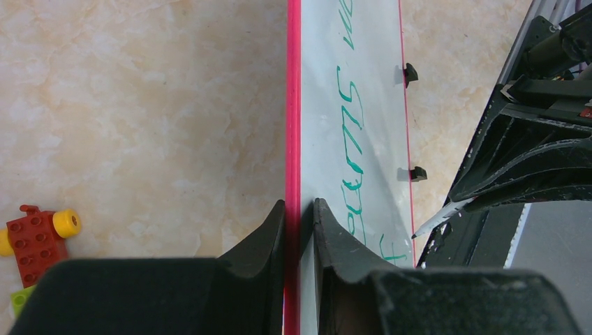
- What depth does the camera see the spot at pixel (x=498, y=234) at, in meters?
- ~0.437 m
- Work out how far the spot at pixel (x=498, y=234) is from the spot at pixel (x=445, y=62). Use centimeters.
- ~27.6 cm
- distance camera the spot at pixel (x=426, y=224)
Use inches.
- ~11.0 in
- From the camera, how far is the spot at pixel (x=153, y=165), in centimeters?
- ~34.1 cm
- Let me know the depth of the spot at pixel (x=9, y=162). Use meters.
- ~0.307 m
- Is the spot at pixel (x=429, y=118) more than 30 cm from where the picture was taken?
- yes
